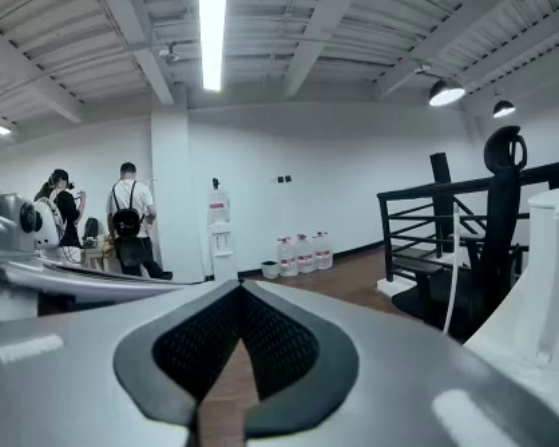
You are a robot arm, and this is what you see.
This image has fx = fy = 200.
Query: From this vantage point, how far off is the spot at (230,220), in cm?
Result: It's 289.9cm away.
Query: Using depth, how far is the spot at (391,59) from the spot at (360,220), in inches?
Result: approx 109.5in
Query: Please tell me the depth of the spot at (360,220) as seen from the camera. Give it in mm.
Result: Close to 3472mm.
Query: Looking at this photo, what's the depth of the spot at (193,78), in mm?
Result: Somewhere near 2323mm.
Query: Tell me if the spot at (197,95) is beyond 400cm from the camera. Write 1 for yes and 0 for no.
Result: 0
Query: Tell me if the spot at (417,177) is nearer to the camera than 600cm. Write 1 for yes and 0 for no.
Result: 1
